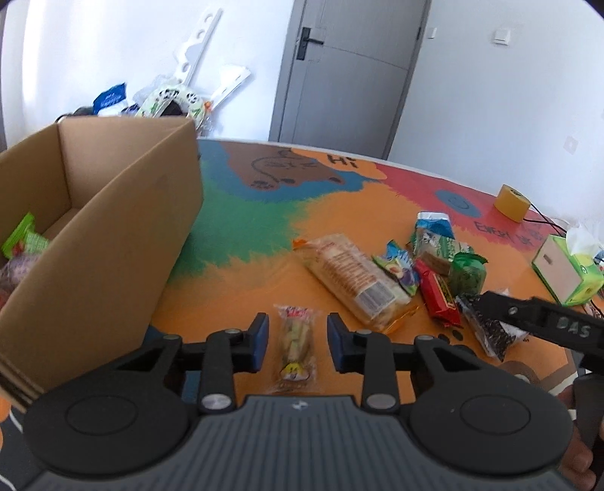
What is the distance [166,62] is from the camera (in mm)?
1334

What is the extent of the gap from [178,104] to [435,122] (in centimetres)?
143.9

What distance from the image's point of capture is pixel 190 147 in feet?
0.575

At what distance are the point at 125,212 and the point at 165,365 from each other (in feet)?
0.231

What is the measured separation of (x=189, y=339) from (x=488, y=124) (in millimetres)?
1318

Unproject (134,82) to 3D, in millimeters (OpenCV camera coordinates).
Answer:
(-1087, -1131, 1376)

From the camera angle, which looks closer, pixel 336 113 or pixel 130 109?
pixel 130 109

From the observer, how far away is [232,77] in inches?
55.57

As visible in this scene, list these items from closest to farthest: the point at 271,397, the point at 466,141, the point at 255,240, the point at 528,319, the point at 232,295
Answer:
the point at 271,397
the point at 528,319
the point at 232,295
the point at 255,240
the point at 466,141

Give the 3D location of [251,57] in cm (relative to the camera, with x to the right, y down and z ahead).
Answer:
(-28.7, -119.8, 140.3)

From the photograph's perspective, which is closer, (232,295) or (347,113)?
(232,295)

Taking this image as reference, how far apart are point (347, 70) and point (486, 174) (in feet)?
3.649

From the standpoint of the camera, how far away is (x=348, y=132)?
179.2 cm

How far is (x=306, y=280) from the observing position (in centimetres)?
22.1

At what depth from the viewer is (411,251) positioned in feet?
0.884

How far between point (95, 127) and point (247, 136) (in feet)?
5.630

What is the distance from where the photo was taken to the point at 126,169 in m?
0.106

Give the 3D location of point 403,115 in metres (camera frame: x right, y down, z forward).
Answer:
(0.713, -0.936, 1.657)

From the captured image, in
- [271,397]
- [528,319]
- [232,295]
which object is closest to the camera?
[271,397]

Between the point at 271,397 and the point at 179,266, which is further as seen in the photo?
the point at 179,266

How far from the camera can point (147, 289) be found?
0.434 feet

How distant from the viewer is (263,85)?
1533 mm

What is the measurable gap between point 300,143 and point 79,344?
1.914 m
